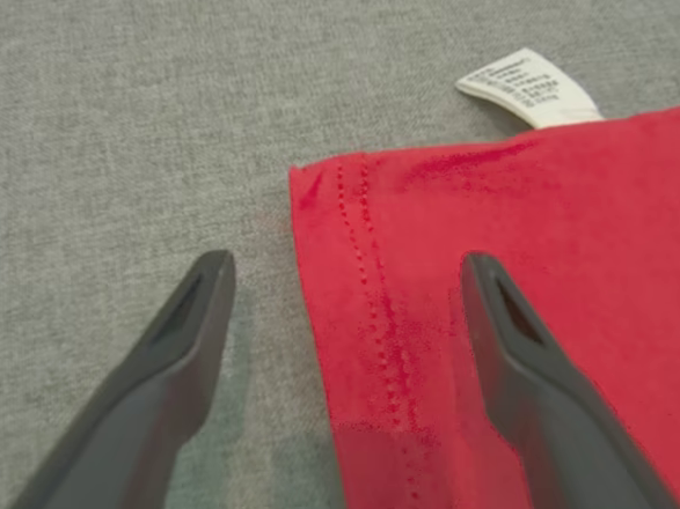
From the point at (x=624, y=50), how far is the white label seen at (x=531, y=88)?
Answer:
3.6 centimetres
Determine whether the point at (x=555, y=203) is located at a distance greater than 17 centimetres from the camera.
Answer:
no
If you stretched a string from the point at (x=555, y=203) straight to the point at (x=343, y=339), how long would it be?
Answer:
6.0 centimetres
what depth is the white label seen at (x=531, y=88) at
Answer:
14.2 centimetres
whats closer to the camera the point at (x=302, y=439) or the point at (x=624, y=50)
Answer:
the point at (x=302, y=439)
Check whether the distance from the camera to the point at (x=629, y=215) exceeds 30 centimetres.
Answer:
no
